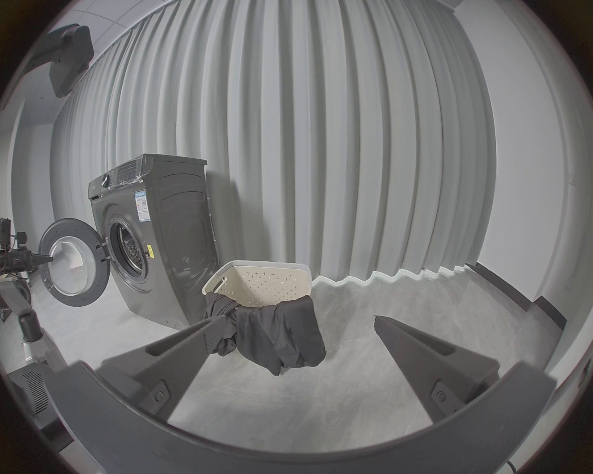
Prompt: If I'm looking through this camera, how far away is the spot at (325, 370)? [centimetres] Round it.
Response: roughly 53 cm

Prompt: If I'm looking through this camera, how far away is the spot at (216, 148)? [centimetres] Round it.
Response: roughly 85 cm

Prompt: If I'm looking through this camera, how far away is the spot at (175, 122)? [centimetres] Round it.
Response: roughly 82 cm

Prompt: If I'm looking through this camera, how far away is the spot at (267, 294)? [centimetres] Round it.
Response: roughly 75 cm

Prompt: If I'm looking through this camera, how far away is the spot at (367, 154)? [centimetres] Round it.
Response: roughly 85 cm

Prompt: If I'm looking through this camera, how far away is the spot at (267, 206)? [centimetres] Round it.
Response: roughly 101 cm

